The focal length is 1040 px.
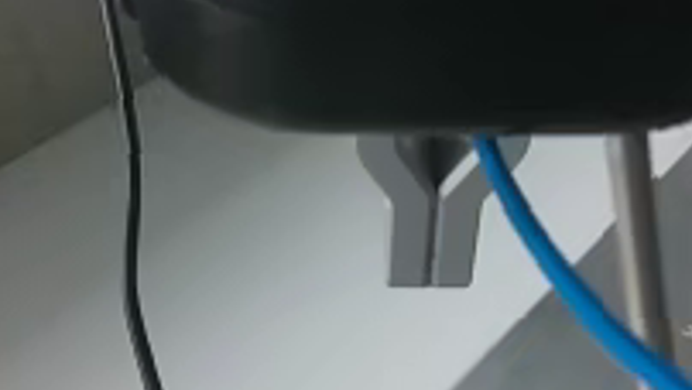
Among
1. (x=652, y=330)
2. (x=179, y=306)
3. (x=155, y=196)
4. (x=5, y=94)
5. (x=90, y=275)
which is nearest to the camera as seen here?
(x=652, y=330)

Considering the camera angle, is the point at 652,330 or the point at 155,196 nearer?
the point at 652,330

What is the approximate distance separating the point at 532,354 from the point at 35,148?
2.406 metres

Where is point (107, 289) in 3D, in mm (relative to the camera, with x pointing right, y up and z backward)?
(-417, -165, -1824)

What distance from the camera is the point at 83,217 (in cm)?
211.4

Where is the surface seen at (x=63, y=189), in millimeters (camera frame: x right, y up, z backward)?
(-616, 11, -2277)

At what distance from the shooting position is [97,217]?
2.098 meters

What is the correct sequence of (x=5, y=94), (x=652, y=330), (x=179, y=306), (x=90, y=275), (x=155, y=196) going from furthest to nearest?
(x=5, y=94) > (x=155, y=196) > (x=90, y=275) > (x=179, y=306) > (x=652, y=330)

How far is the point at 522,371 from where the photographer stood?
28.9 centimetres

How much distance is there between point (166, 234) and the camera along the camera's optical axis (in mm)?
1974

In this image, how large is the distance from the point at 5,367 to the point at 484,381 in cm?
151.7

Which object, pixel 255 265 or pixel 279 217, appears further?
pixel 279 217

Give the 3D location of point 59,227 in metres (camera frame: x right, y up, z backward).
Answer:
(-0.575, -0.066, -2.096)

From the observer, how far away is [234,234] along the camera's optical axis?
75.32 inches

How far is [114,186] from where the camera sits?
7.291 ft

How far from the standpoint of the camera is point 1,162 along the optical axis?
2501mm

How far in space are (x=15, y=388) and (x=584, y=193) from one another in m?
0.975

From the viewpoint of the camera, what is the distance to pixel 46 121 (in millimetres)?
2588

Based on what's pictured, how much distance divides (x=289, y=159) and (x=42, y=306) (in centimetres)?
58.7

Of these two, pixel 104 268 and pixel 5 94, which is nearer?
pixel 104 268

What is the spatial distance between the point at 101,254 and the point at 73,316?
209 mm

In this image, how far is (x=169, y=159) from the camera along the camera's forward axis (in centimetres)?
229.2

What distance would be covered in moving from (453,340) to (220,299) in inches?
16.91
